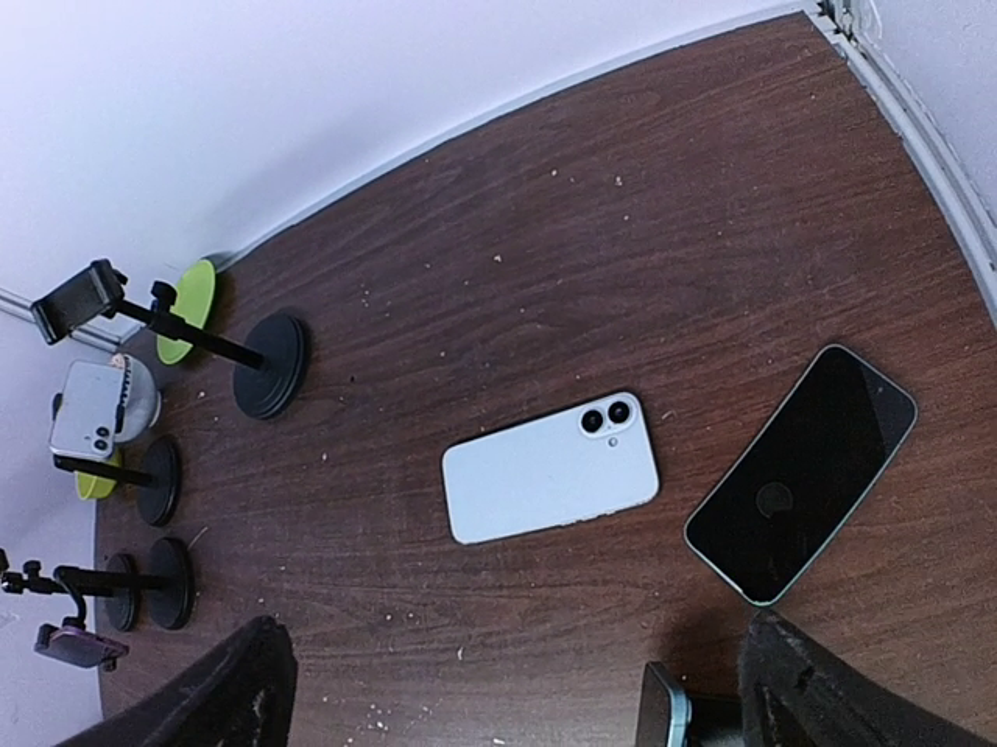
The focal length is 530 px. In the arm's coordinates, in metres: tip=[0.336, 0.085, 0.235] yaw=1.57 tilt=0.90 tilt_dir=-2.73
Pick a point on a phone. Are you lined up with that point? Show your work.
Phone: at (835, 431)
Where the gripper would land if it went straight down: (691, 590)
Offset right in the picture ≈ 0.095 m
Offset up in the picture ≈ 0.078 m
Picture right, in the arm's axes = (cos(yaw), sin(yaw)) = (cos(1.57), sin(1.57)) = (0.001, 1.000)
Picture up, in the arm's axes = (-sin(yaw), cos(yaw)) = (-1.000, 0.001)
Move = offset right × picture right + offset up × picture up = 0.095 × (0.001, 1.000) + 0.078 × (-1.000, 0.001) = (-0.078, 0.095) m
Goal = tip + move = (0.336, 0.085) + (-0.078, 0.095) = (0.258, 0.180) m
Length of the move = √((-0.078)² + 0.095²) = 0.123 m
Lined up (within 0.02 m)? 0.123 ≥ 0.02, so no
